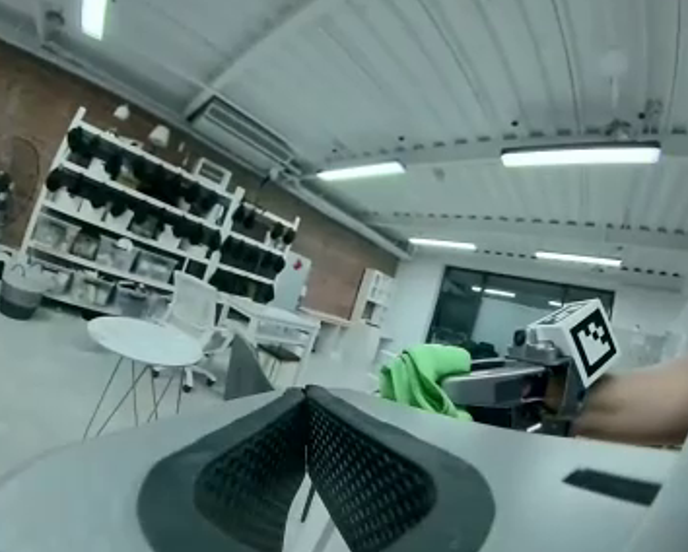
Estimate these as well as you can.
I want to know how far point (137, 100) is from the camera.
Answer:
2.66m
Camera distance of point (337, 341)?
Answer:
5.42m
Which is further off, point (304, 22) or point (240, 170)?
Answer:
point (240, 170)
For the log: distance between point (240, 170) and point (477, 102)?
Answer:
3.18m
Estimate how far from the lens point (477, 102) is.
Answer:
2.13m
